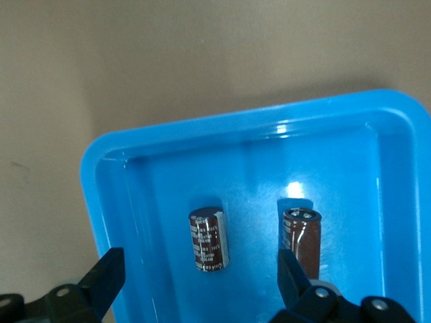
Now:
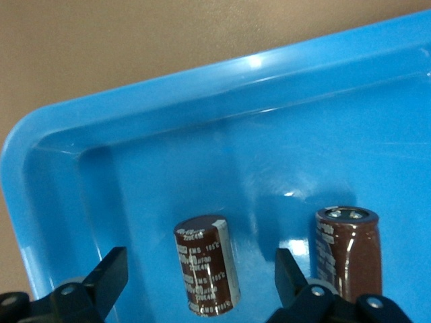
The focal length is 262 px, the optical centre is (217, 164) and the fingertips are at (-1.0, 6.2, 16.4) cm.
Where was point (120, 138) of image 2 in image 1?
[155, 151]
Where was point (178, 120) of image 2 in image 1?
[195, 144]
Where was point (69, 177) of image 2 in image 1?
[119, 175]
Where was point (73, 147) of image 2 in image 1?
[123, 156]
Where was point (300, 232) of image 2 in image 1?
[272, 222]
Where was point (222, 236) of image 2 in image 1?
[219, 222]
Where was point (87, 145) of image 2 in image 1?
[133, 154]
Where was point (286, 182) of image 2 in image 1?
[266, 189]
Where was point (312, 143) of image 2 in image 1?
[285, 164]
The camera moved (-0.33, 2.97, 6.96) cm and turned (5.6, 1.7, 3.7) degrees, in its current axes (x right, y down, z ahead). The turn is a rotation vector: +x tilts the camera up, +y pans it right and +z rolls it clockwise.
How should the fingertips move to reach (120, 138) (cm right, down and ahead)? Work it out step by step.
Same point in image 1: (155, 151)
Lens distortion: small
Without the rotation = (155, 151) rotated by (-5.6, -1.7, -3.7) degrees = (147, 181)
Shift in y = 181 - 138 = 43 px
Pixels from centre = 181 - 164 = 17 px
Depth = (focal length × move down - pixels from centre × move ahead) / shift = (262 × 2.97 - 17 × 6.96) / 43 = (778.14 - 118.32) / 43 = 659.82 / 43 = 15.3 cm
Right of the camera = (x - centre x) × depth / focal length = (120 - 217) × 15.3 / 262 = -5.7 cm
Down from the camera = (y - centre y) × depth / focal length = (138 - 164) × 15.3 / 262 = -1.5 cm
From the fingertips = (right, down, depth) - fingertips = (-5.7, -1.5, 15.3) - (-1.0, 6.2, 16.4) = (-4.7, -7.7, -1.1) cm
Between the fingers? no
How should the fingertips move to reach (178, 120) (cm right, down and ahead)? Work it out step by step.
Same point in image 1: (195, 144)
Lens distortion: small
Without the rotation = (195, 144) rotated by (-5.6, -1.7, -3.7) degrees = (187, 171)
Shift in y = 171 - 120 = 51 px
Pixels from centre = 171 - 164 = 7 px
Depth = (focal length × move down - pixels from centre × move ahead) / shift = (262 × 2.97 - 7 × 6.96) / 51 = (778.14 - 48.72) / 51 = 729.42 / 51 = 14.3 cm
Right of the camera = (x - centre x) × depth / focal length = (178 - 217) × 14.3 / 262 = -2.1 cm
Down from the camera = (y - centre y) × depth / focal length = (120 - 164) × 14.3 / 262 = -2.4 cm
From the fingertips = (right, down, depth) - fingertips = (-2.1, -2.4, 14.3) - (-1.0, 6.2, 16.4) = (-1.1, -8.6, -2.1) cm
Between the fingers? no
